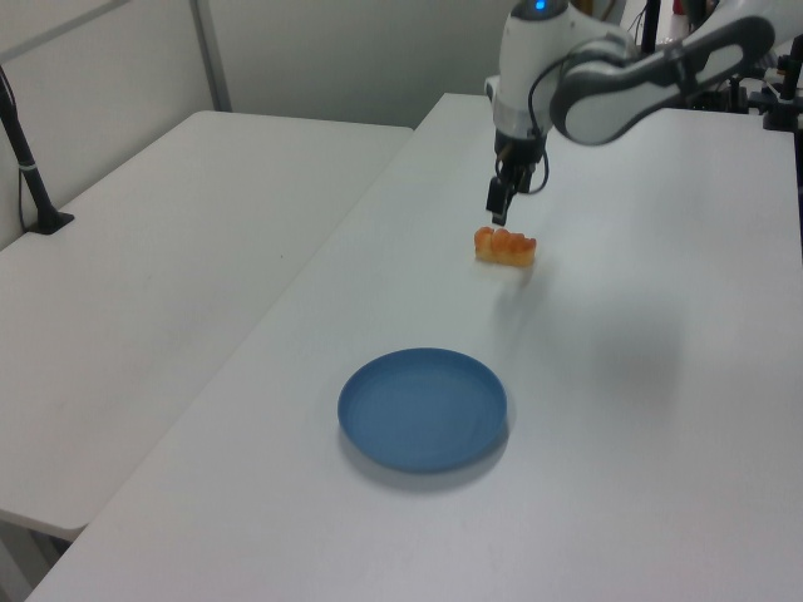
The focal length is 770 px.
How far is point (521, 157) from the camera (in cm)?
110.8
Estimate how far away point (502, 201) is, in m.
1.133
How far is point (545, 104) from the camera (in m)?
1.036
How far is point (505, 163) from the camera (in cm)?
112.7
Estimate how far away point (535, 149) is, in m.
1.102
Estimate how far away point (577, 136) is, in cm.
94.9
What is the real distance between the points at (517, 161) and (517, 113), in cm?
8.7
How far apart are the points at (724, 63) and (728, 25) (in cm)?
4.1
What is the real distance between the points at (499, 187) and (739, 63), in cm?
36.4
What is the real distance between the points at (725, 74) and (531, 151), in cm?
29.4
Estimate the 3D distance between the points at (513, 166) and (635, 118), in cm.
22.9
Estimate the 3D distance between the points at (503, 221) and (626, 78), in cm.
34.1
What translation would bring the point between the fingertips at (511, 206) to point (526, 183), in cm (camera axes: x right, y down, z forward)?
2.6, -3.8, 1.0
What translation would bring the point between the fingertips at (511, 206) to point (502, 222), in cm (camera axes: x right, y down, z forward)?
-1.9, 3.0, -3.6
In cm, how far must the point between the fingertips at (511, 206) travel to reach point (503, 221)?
5.1
